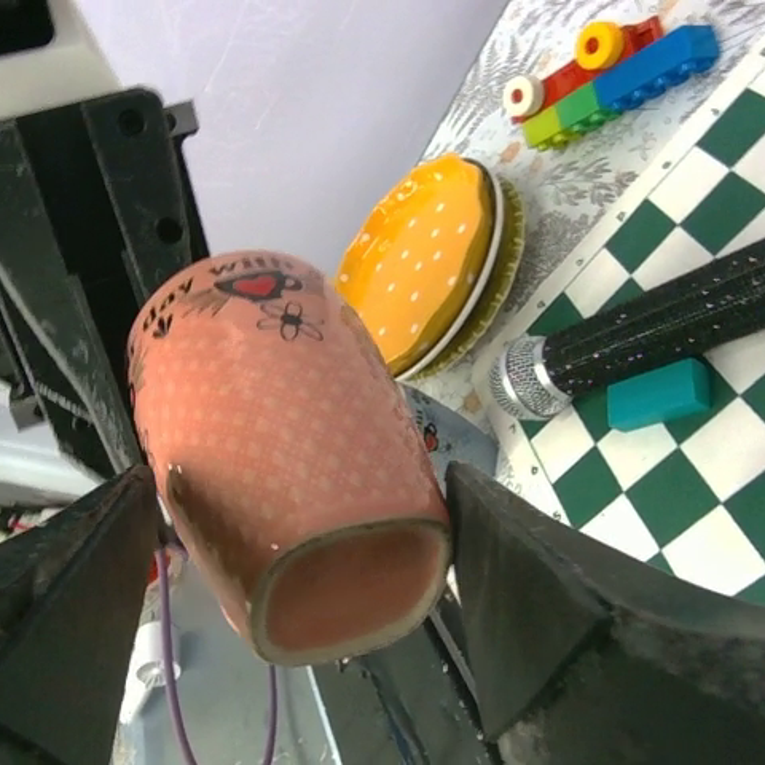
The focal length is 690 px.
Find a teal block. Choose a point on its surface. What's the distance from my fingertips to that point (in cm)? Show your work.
Where the fingertips would meet: at (299, 475), depth: about 14.9 cm
Teal block: at (655, 394), depth: about 35.1 cm
Ahead = object depth - fingertip depth = 35.1 - 14.9 = 20.2 cm
Right of the fingertips: about 18.1 cm
Down from the fingertips: about -1.6 cm
Total distance = sqrt(ahead^2 + right^2 + down^2) = sqrt(20.2^2 + 18.1^2 + (-1.6)^2) = 27.2 cm
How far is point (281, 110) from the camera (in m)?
0.747
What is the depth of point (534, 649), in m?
0.089
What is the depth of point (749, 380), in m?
0.324
